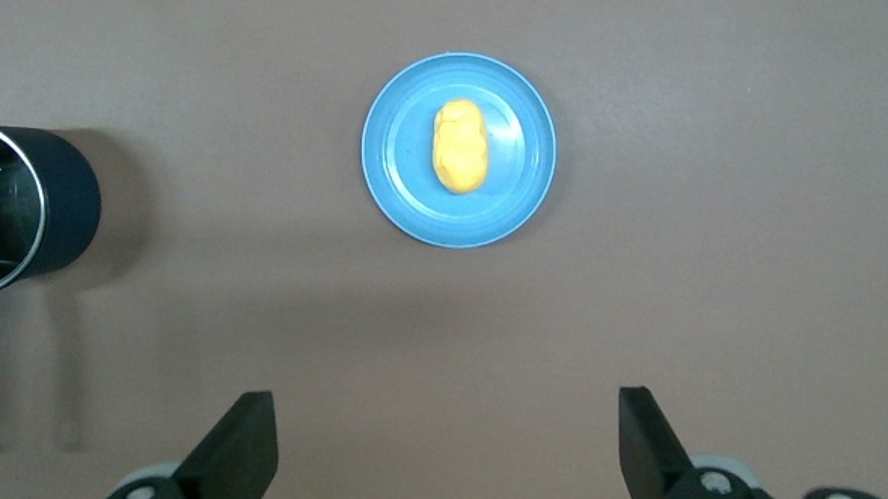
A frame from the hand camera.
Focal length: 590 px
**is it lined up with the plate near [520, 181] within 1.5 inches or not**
no

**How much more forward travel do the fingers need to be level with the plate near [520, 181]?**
Approximately 441 millimetres.

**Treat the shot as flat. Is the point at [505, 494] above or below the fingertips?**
Below.

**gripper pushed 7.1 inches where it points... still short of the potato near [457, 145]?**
yes

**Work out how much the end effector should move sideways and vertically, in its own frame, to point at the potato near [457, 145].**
Left: 13 millimetres / up: 52 millimetres.

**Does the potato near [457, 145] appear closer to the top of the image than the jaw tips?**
Yes.

